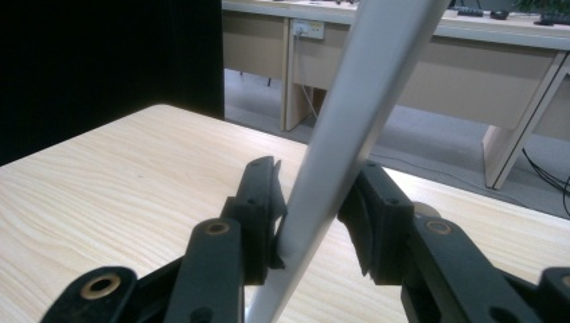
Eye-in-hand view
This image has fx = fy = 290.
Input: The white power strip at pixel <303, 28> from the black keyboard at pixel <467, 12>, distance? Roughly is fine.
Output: 782 mm
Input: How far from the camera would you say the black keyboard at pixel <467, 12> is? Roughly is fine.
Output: 1372 mm
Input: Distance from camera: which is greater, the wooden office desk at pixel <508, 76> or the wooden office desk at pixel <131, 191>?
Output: the wooden office desk at pixel <508, 76>
